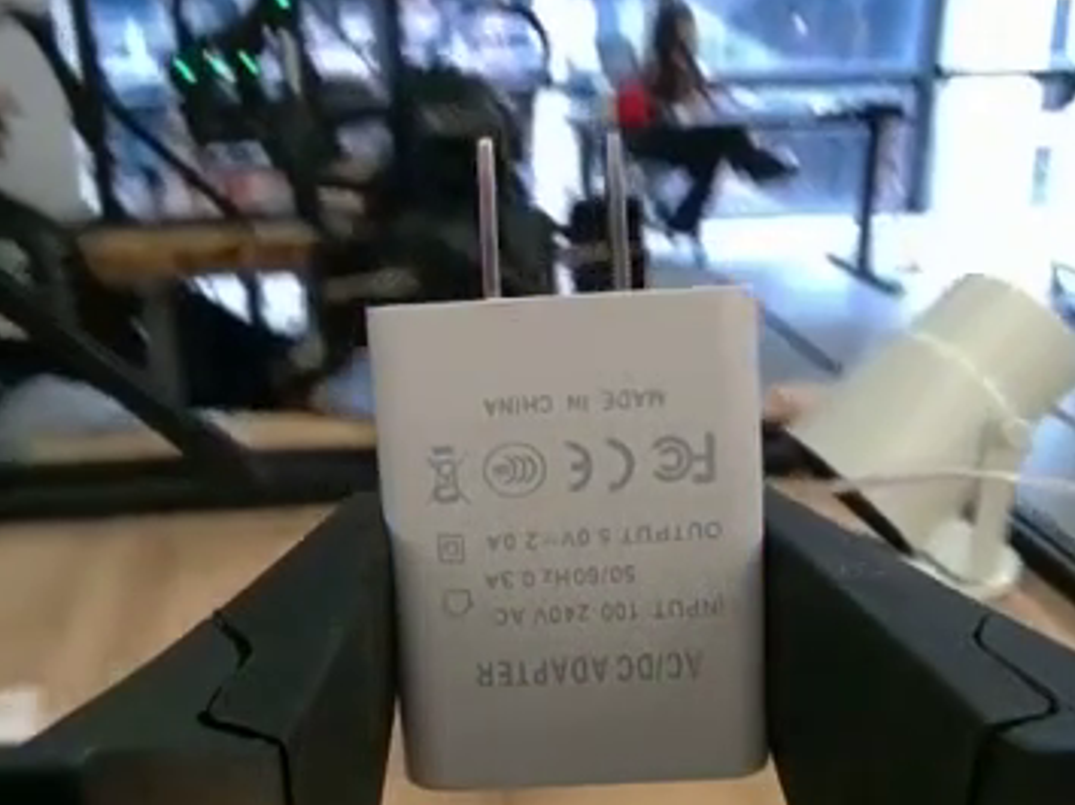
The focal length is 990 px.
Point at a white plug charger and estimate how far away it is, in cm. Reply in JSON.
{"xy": [569, 408], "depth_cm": 9.1}
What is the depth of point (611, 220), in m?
0.551
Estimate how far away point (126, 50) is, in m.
3.636
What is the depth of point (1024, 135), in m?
4.247
